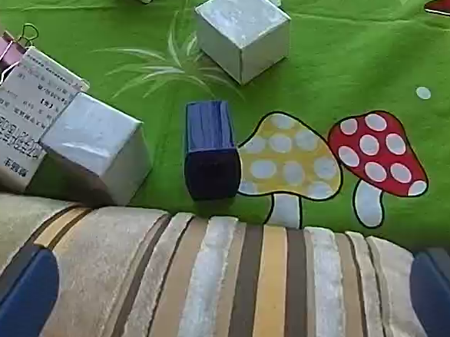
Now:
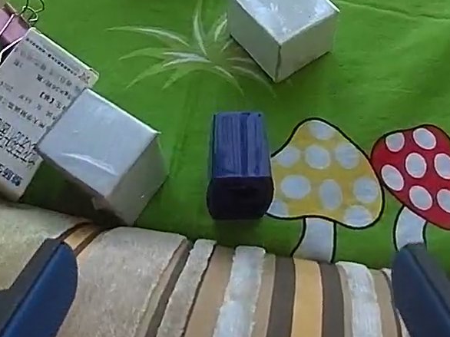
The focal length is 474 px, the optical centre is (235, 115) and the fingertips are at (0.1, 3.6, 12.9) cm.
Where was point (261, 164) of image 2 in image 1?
[226, 140]
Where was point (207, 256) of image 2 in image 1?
[186, 221]
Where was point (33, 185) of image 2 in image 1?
[38, 174]
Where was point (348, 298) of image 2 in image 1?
[310, 248]
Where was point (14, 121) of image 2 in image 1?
[19, 123]
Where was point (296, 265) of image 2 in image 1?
[264, 229]
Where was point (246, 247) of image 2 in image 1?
[220, 217]
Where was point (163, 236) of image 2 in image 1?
[145, 212]
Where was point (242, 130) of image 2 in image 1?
[213, 114]
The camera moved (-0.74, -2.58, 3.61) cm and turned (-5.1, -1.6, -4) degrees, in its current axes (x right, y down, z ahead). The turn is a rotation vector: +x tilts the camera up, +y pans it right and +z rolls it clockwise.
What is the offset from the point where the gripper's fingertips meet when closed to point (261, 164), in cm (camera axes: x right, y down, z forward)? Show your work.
In image 1: (226, 140)
Lens distortion: small
Corrected for the turn = (226, 140) rotated by (5.1, 1.6, 4) degrees = (239, 98)
Parallax in y = 98 - 164 = -66 px
Pixels from centre = 98 - 115 = -17 px
Depth = (focal length * move down - pixels from centre * move ahead) / parallax = (474 * (-2.58) - (-17) * 3.61) / (-66) = (-1222.92 - (-61.37)) / (-66) = -1161.55 / (-66) = 17.6 cm
Right of the camera = (x - centre x) * depth / focal length = (261 - 235) * 17.6 / 474 = 1.0 cm
Down from the camera = (y - centre y) * depth / focal length = (164 - 115) * 17.6 / 474 = 1.8 cm
From the fingertips = (right, down, depth) - fingertips = (1.0, 1.8, 17.6) - (0.1, 3.6, 12.9) = (0.9, -1.8, 4.7) cm
Between the fingers? no
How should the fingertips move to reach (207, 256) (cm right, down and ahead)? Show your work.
In image 1: (186, 221)
Lens distortion: small
Corrected for the turn = (186, 221) rotated by (5.1, 1.6, 4) degrees = (194, 174)
Parallax in y = 174 - 256 = -82 px
Pixels from centre = 174 - 115 = 59 px
Depth = (focal length * move down - pixels from centre * move ahead) / parallax = (474 * (-2.58) - 59 * 3.61) / (-82) = (-1222.92 - 212.99) / (-82) = -1435.91 / (-82) = 17.5 cm
Right of the camera = (x - centre x) * depth / focal length = (207 - 235) * 17.5 / 474 = -1.0 cm
Down from the camera = (y - centre y) * depth / focal length = (256 - 115) * 17.5 / 474 = 5.2 cm
From the fingertips = (right, down, depth) - fingertips = (-1.0, 5.2, 17.5) - (0.1, 3.6, 12.9) = (-1.1, 1.6, 4.6) cm
Between the fingers? no
